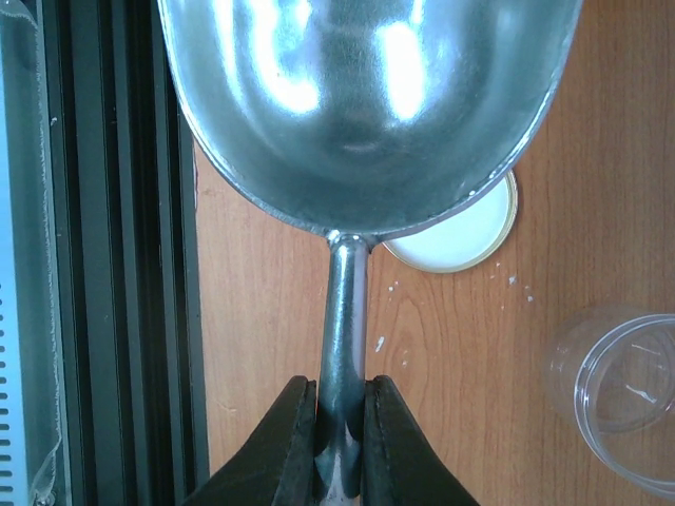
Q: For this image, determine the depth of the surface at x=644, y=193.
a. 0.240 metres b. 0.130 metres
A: a
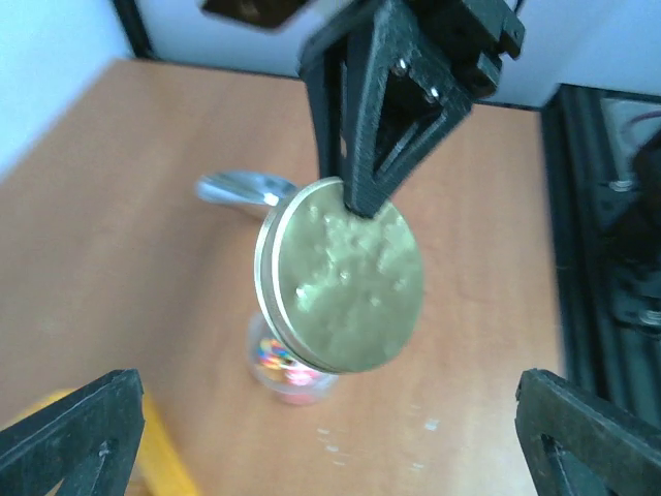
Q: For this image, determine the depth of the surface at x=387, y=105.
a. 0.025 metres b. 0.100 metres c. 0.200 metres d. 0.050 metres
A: c
